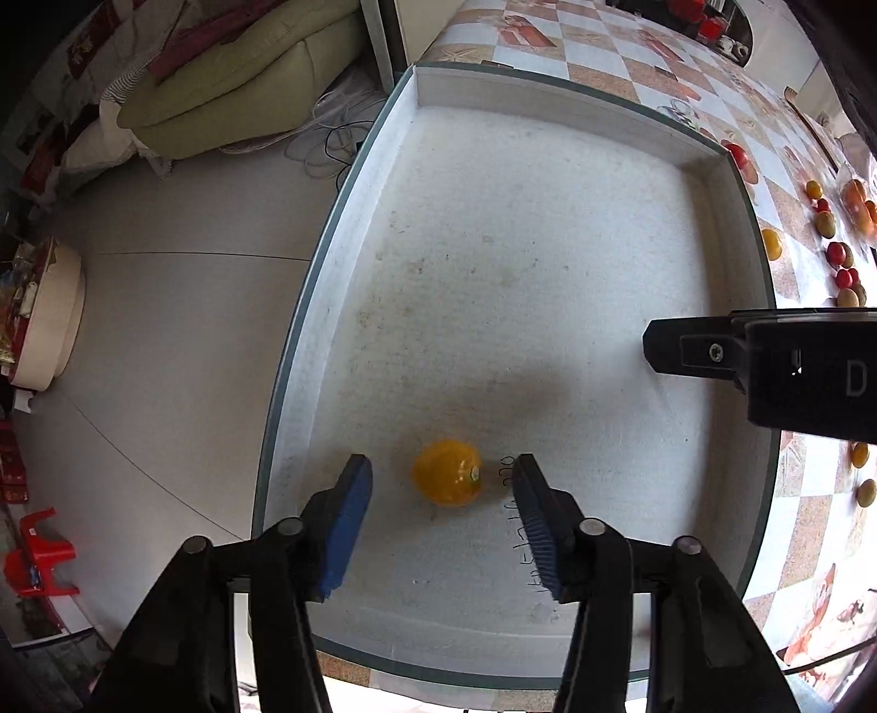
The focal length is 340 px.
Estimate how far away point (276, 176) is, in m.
0.869
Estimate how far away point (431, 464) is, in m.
0.113
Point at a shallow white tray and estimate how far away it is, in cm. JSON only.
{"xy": [548, 99], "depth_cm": 14.4}
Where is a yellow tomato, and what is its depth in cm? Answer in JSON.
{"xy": [447, 473], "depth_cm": 11.0}
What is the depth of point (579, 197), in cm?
14.8
